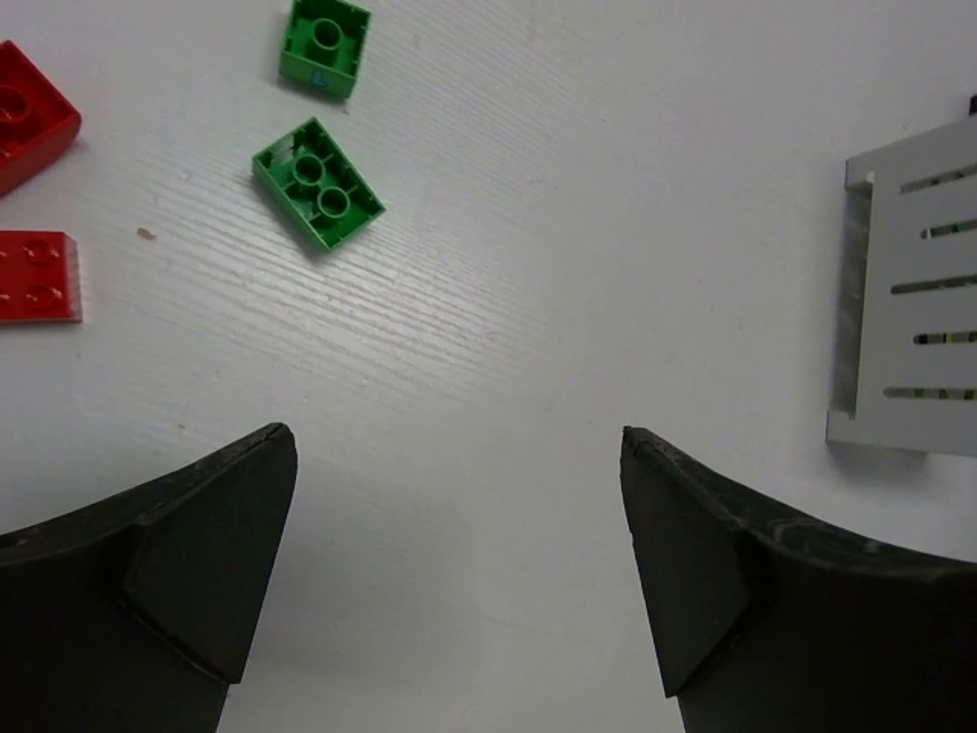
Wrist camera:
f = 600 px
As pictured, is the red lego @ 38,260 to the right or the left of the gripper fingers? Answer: left
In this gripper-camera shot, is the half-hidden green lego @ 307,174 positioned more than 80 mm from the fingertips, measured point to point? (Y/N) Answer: Y
